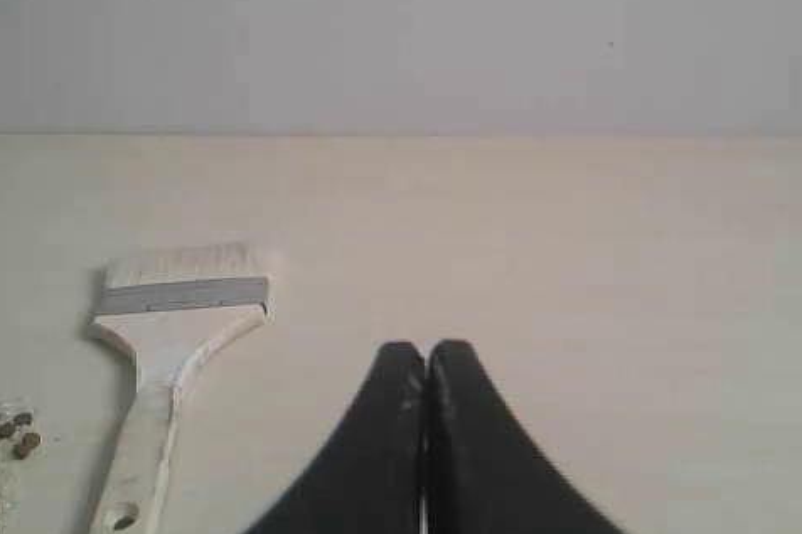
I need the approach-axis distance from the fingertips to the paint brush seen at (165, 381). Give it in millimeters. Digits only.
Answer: 264
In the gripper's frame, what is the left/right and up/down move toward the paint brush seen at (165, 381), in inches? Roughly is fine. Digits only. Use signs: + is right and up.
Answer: -5, -7
